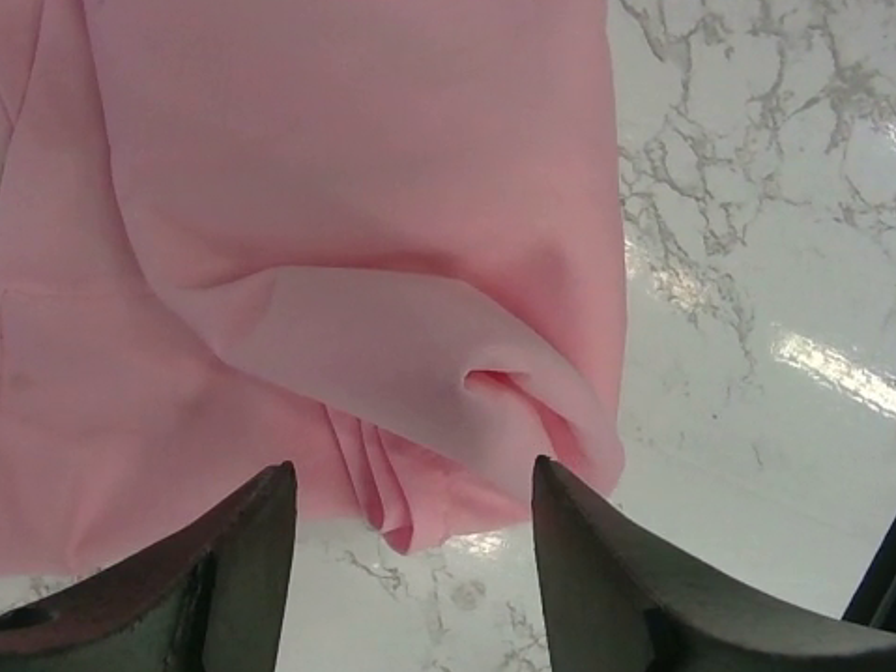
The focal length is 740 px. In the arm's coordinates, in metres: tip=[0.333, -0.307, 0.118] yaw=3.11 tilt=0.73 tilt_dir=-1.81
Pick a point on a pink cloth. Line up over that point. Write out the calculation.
Pink cloth: at (305, 225)
Spot straight below the gripper: (390, 445)
Error right in the image: about -0.018 m
Error up in the image: about 0.053 m
Image right, in the arm's axes = (cos(yaw), sin(yaw)) = (cos(3.11), sin(3.11)) = (-1.000, 0.032)
Image up, in the arm's axes = (-sin(yaw), cos(yaw)) = (-0.032, -1.000)
Move = error right * image right + error up * image up = -0.018 * (-1.000, 0.032) + 0.053 * (-0.032, -1.000) = (0.016, -0.054) m
Target = tip + move = (0.333, -0.307) + (0.016, -0.054) = (0.349, -0.361) m
Distance to move = sqrt(0.016^2 + (-0.054)^2) = 0.056 m
Lined up already (within 0.02 m)? 0.056 >= 0.02, so no
